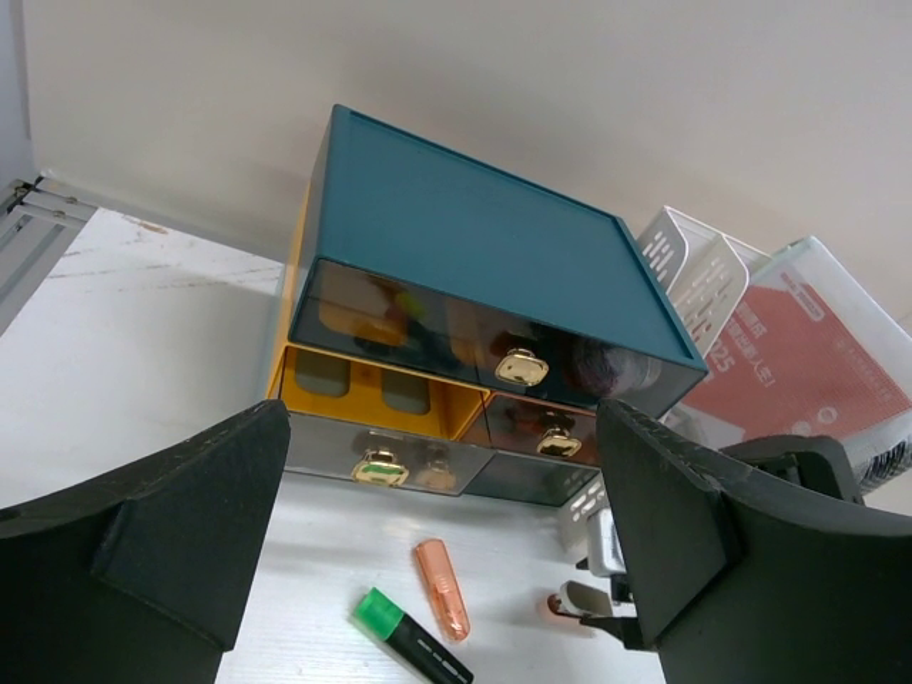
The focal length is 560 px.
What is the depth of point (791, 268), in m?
0.59
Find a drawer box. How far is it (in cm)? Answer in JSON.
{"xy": [445, 267], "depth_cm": 39.0}
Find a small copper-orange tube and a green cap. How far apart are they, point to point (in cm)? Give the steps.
Small copper-orange tube: pixel (442, 584), depth ≈ 46.6 cm
Green cap: pixel (378, 613), depth ≈ 42.4 cm
Gap in the image plane ≈ 4.8 cm
Depth gap = 46.6 − 42.4 = 4.2 cm
Straight-line distance = √(gap in the image plane² + depth gap²) = √(4.8² + 4.2²) = 6.4 cm
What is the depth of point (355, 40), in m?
0.55
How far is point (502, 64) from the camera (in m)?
0.57
